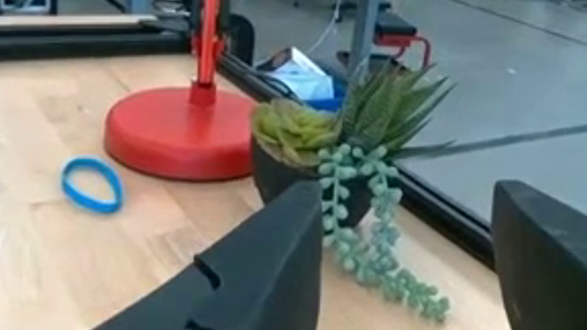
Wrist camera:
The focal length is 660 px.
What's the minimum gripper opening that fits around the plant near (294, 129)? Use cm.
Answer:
Best guess: 5.5 centimeters.
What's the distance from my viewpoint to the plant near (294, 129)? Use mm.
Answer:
It's 443 millimeters away.
